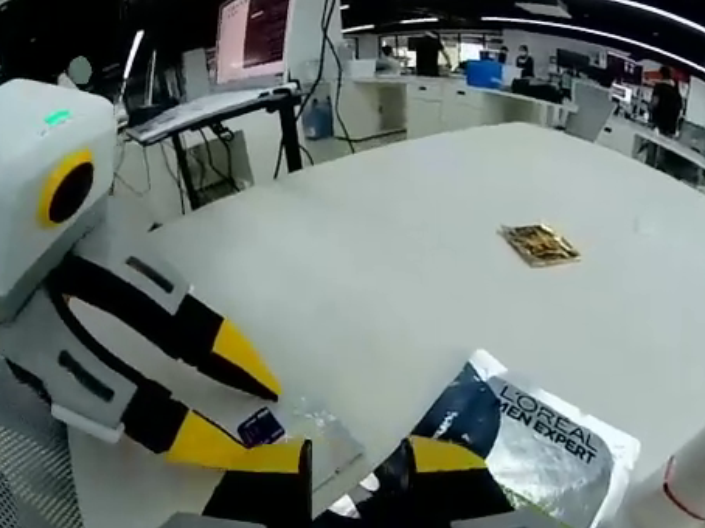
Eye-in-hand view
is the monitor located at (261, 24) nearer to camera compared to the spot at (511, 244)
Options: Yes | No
No
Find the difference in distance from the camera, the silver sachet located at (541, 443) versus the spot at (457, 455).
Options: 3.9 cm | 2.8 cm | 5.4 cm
3.9 cm
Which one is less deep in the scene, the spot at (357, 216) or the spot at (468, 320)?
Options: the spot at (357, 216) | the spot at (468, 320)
the spot at (468, 320)
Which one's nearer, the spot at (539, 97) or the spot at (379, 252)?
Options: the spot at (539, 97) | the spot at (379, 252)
the spot at (379, 252)
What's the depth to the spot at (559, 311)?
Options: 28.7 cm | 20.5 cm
20.5 cm
